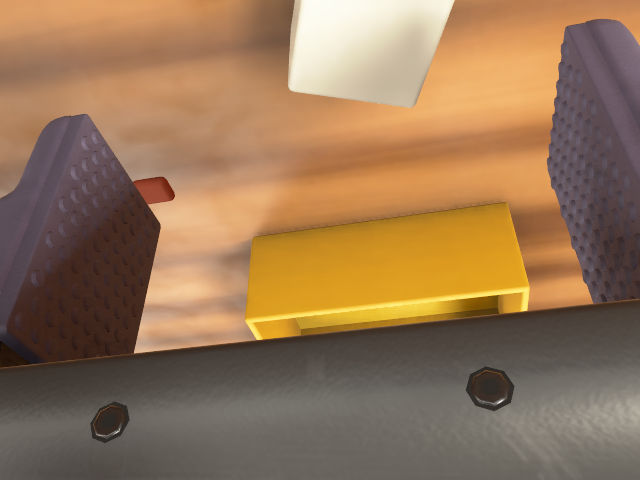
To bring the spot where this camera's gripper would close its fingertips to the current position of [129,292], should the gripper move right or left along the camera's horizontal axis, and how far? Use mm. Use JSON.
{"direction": "left", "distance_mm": 44}

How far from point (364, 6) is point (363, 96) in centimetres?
2.8

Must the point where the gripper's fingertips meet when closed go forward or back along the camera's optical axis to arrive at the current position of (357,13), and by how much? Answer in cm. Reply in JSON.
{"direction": "forward", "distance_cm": 1.9}

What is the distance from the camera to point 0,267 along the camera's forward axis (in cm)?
9.8

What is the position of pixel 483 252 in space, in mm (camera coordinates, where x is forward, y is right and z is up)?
(237, 66, -5)

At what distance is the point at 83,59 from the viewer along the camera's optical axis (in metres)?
0.20

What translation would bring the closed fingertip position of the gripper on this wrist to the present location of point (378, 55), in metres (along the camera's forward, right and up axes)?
(0.028, 0.014, 0.028)

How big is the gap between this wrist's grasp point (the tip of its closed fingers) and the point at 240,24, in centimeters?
7.8

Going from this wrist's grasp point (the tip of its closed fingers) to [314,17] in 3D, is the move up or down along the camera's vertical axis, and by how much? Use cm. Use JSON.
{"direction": "up", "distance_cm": 3.5}

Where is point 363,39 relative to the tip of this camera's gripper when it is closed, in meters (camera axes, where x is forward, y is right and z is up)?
(0.024, 0.009, 0.031)

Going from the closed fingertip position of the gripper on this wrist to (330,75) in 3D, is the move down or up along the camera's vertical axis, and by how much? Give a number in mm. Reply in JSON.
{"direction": "up", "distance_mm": 24}

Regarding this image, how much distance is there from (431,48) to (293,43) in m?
0.04

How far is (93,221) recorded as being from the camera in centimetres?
11.9

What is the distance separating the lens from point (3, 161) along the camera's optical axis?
0.764ft

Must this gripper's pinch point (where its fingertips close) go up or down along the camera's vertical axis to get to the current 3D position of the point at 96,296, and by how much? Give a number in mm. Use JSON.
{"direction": "down", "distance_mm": 33}

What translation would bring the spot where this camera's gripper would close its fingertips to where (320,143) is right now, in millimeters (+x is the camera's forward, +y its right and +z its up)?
(96, -2, 15)

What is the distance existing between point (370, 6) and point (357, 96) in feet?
0.09

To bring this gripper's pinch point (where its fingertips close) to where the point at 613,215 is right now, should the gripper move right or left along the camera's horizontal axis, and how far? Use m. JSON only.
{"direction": "right", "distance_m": 0.044}

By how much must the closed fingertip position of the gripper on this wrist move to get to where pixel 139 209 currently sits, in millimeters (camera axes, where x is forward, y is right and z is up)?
(11, -45, -14)

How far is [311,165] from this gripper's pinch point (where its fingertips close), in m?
0.10
